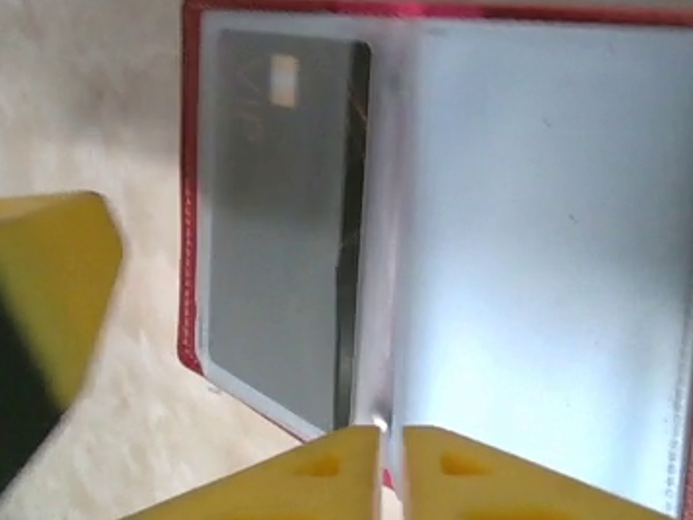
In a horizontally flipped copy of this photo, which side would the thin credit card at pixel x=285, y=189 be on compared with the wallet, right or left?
right
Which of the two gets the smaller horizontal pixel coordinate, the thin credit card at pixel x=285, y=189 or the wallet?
the thin credit card
